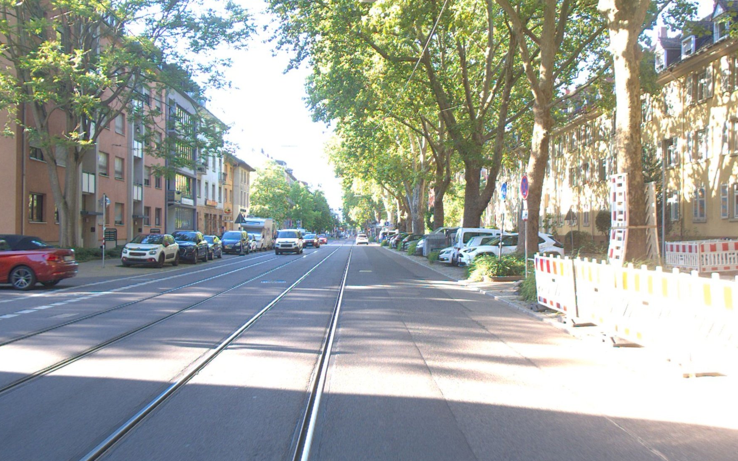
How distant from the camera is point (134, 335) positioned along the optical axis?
10.1 metres

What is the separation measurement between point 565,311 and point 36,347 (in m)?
8.80

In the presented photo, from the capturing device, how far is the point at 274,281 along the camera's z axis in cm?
2174

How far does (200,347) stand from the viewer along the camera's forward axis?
902 cm

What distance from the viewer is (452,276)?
25332 mm

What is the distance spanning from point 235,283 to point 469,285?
285 inches

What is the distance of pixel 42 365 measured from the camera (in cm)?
786

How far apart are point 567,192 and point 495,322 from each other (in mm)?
47007

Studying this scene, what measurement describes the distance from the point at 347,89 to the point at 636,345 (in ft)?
79.9

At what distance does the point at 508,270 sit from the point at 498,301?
5.85 m

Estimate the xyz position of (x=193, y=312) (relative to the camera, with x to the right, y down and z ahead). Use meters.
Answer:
(-3.39, 1.52, 13.12)

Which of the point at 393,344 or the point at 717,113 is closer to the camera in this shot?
the point at 393,344

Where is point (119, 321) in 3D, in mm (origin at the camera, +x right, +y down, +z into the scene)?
(-4374, 1518, 11917)

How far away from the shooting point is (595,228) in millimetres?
50000

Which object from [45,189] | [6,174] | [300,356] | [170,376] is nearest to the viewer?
[170,376]

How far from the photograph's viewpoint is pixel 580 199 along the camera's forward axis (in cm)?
5308

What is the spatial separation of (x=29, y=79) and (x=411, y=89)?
1888 centimetres

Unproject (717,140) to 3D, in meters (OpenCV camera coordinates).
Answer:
(17.21, -4.23, 33.11)

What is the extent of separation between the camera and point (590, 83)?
2192cm

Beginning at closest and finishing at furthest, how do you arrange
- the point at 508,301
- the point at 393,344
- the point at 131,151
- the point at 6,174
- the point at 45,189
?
1. the point at 393,344
2. the point at 508,301
3. the point at 6,174
4. the point at 45,189
5. the point at 131,151

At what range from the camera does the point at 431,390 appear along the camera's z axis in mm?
6662

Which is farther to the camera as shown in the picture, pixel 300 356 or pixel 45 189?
pixel 45 189

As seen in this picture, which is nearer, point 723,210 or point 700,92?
point 723,210
